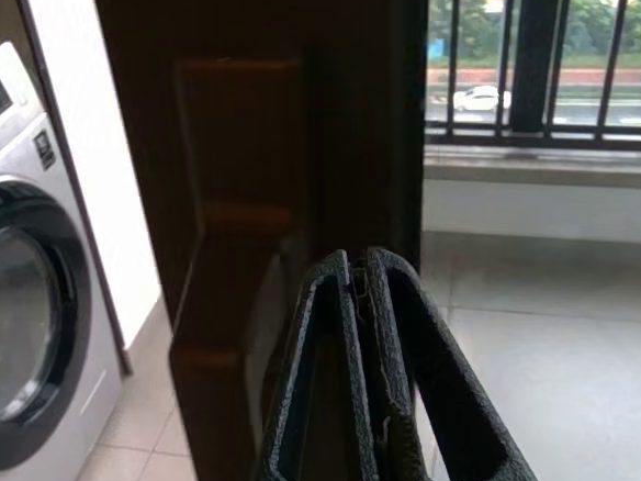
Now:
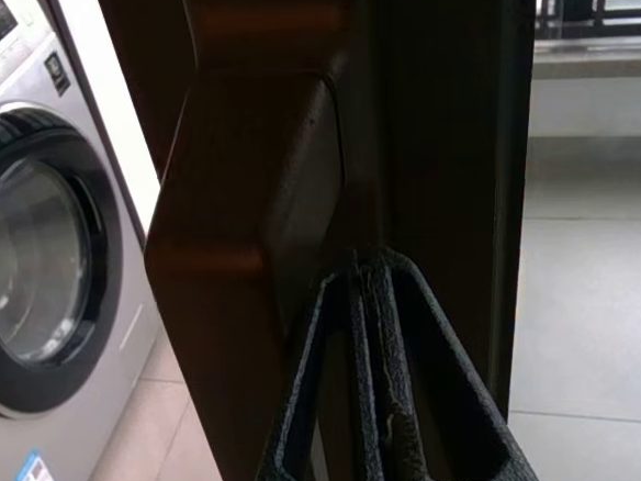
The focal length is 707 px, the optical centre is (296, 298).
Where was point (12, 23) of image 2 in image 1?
[7, 103]
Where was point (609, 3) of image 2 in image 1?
[557, 118]
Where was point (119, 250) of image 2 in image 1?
[87, 317]
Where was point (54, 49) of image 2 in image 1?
[43, 128]
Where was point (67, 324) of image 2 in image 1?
[31, 386]
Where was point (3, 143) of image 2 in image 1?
out of view
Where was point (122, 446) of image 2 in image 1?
out of view
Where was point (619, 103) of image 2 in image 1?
[565, 209]
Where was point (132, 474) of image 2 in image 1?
out of view
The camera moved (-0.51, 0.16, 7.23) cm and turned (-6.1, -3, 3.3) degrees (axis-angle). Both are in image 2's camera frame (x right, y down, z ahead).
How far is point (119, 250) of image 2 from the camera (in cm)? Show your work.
In image 1: (87, 317)
Lens distortion: small
Without the rotation = (87, 317) rotated by (6.1, 3, -3.3) degrees = (126, 253)
Shift in x = 126 - 119 = 7 px, too small to triangulate
Depth by eye ~ 131.8 cm
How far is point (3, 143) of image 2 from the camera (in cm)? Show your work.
In image 1: out of view, so can't triangulate
Depth by eye ~ 100.8 cm
